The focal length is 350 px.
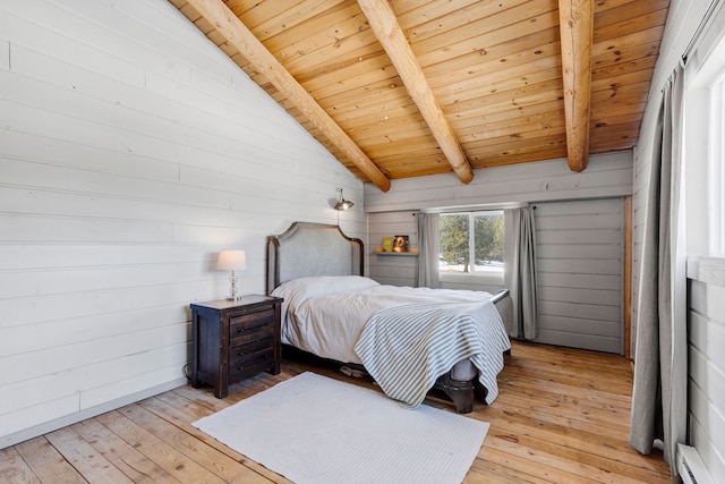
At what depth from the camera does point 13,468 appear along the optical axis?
1941 mm

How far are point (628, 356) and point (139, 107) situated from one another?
17.1 ft

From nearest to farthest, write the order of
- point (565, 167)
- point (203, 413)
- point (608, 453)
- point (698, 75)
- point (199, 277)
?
point (698, 75) → point (608, 453) → point (203, 413) → point (199, 277) → point (565, 167)

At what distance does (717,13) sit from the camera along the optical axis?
1412 mm

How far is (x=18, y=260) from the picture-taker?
2213 millimetres

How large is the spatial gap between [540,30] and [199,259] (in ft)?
11.1

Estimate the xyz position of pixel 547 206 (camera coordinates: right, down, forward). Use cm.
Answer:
(227, -43, 432)

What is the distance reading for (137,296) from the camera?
277 cm

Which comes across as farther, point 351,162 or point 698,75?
point 351,162

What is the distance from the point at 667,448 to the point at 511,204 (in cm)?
303

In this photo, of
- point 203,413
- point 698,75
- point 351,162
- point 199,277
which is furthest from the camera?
point 351,162

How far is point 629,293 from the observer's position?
3.77m

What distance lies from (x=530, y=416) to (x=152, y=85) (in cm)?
386

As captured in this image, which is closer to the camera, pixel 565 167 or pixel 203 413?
pixel 203 413

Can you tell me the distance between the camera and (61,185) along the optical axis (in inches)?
94.3

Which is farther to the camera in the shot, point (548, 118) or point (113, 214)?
point (548, 118)

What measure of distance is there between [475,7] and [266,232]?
283 cm

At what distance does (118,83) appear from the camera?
8.76 feet

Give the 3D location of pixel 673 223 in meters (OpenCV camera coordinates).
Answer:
(1.57, -0.09, 1.78)

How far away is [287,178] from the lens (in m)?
4.17

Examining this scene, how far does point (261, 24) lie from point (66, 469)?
137 inches

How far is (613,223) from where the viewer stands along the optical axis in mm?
3951

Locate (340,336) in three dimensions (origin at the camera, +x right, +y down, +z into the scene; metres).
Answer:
(-0.19, 0.83, 3.09)
